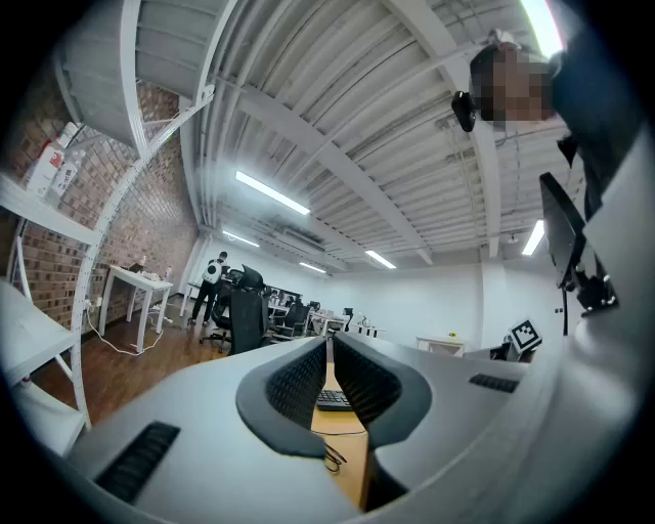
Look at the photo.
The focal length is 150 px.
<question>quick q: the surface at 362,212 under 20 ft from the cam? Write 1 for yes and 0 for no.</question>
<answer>1</answer>
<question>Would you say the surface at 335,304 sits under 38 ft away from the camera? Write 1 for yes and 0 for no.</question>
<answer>1</answer>
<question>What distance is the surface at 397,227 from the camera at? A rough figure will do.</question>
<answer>9 ft</answer>
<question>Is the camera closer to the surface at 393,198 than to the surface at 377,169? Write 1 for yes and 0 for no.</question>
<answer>0</answer>
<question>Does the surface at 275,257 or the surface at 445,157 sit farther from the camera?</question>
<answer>the surface at 275,257</answer>
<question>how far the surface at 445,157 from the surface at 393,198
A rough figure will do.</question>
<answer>3 ft</answer>
